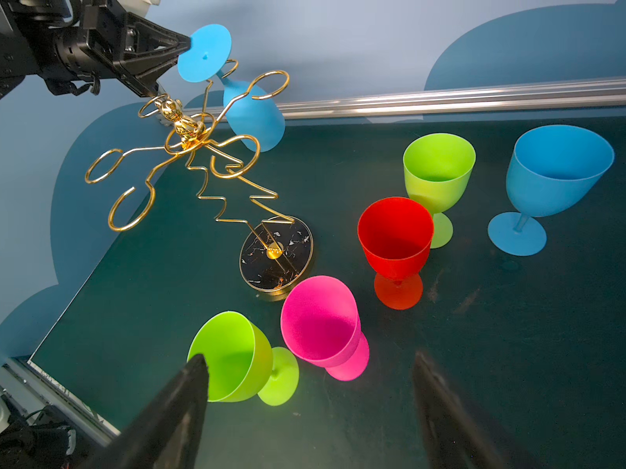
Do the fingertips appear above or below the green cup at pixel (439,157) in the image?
Below.
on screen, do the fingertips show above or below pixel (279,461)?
Above.
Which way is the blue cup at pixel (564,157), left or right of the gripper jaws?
Right.
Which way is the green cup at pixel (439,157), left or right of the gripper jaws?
Right.
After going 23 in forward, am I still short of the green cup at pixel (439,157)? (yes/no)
No.
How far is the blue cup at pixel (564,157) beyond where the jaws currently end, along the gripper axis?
10.2 in.
